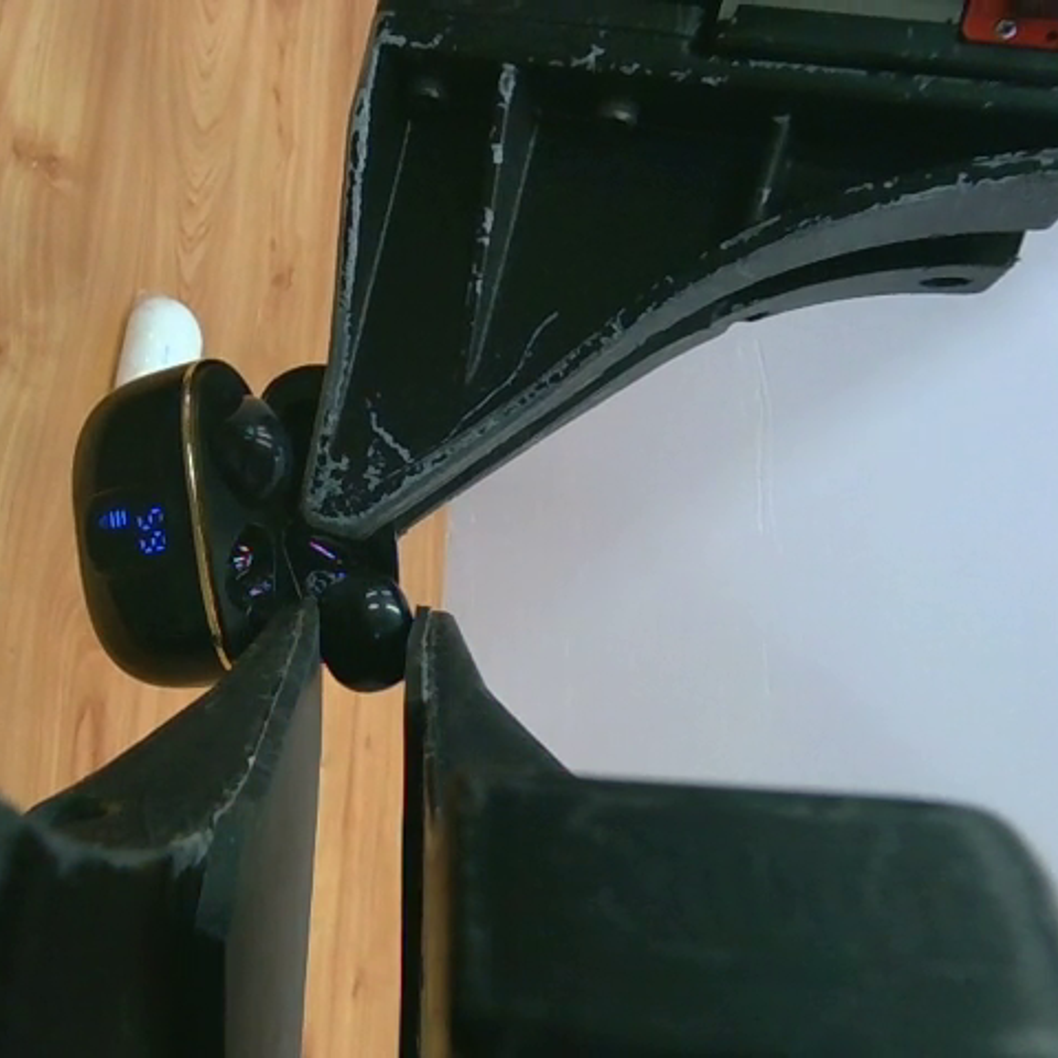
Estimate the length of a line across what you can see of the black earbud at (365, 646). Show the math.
Real size: about 1.9 cm
Endpoints: (365, 571), (365, 691)
Size in pixels = 691 - 571 = 120 px
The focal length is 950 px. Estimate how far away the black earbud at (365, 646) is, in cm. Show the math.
Depth = focal length * real size / size in pixels = 950 * 1.9 / 120 = 15.0 cm
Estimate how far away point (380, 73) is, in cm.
14.4
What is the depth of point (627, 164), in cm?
14.1
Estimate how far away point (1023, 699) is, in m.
0.545
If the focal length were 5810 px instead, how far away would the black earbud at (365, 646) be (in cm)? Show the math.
Depth = focal length * real size / size in pixels = 5810 * 1.9 / 120 = 92.0 cm
